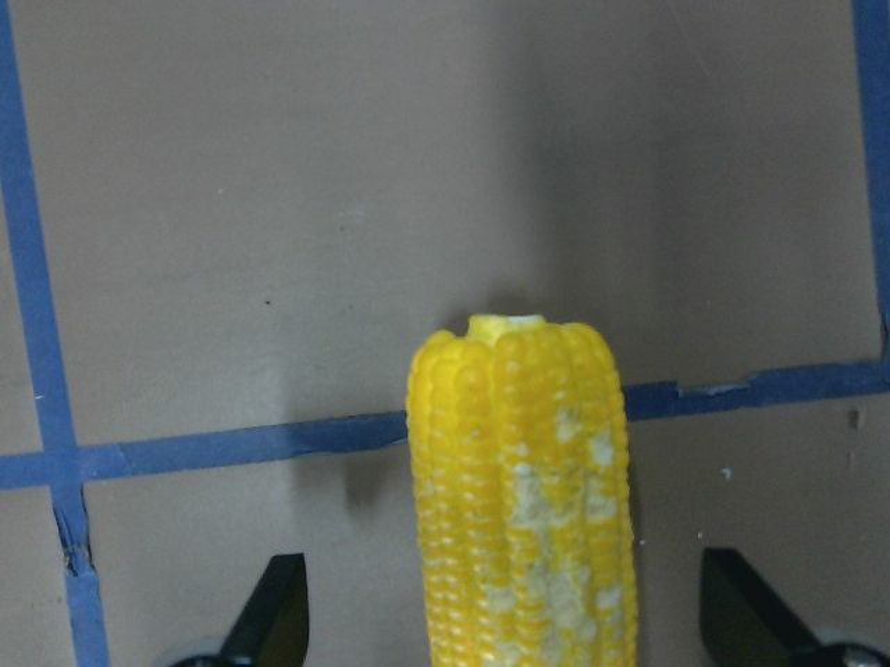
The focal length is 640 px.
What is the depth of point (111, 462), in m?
0.18
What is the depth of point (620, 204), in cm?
17.5
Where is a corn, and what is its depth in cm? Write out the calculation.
Position in the image: (518, 427)
Edges: (414, 499), (628, 487)
Size in pixels = √((628 - 414)² + (499 - 487)²) = 214 px
True size ≈ 4.8 cm
Distance from the camera = focal length · true size / size in pixels = 640 · 4.8 / 214 = 14.4 cm
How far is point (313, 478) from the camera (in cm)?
18.0
